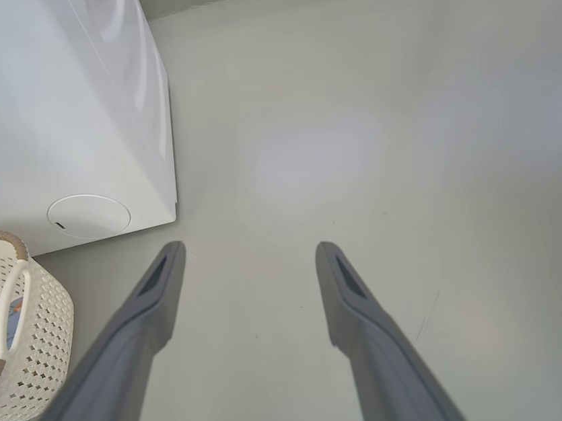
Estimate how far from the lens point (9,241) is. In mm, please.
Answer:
349 mm.
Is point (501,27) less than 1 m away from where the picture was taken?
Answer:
Yes.
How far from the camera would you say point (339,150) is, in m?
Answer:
0.548 m.
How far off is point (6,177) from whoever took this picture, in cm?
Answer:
33.1 cm.
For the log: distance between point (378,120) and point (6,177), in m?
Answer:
0.541 m.
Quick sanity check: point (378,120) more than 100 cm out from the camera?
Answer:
No.
